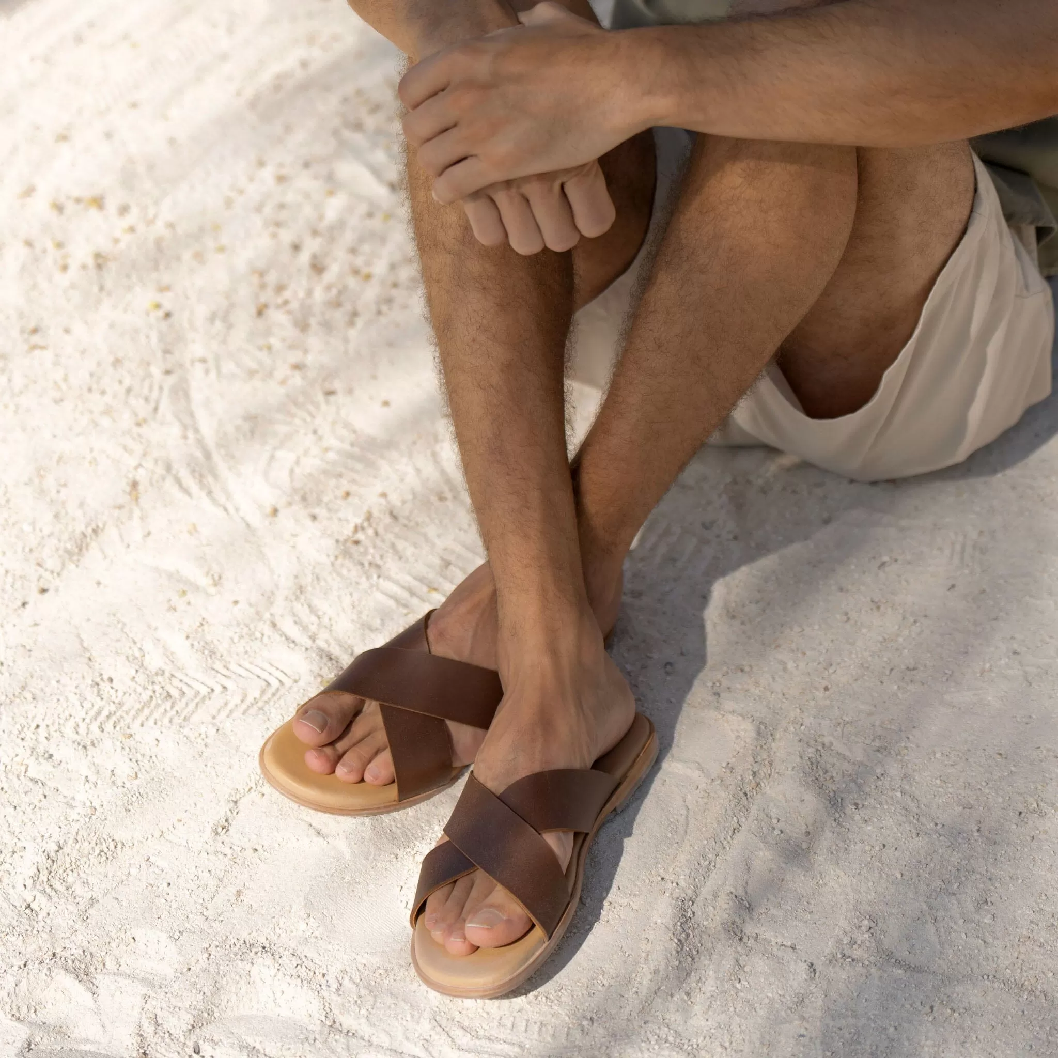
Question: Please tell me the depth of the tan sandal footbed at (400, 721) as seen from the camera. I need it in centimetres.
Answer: 124.0

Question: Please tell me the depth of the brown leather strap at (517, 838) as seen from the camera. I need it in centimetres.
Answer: 114.8

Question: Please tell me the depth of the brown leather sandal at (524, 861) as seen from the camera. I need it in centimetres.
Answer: 113.9

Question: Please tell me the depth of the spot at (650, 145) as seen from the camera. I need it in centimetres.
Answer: 139.7

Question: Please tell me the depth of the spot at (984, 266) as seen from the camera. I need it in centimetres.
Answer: 129.9

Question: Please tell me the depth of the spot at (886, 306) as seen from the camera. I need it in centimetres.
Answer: 130.8

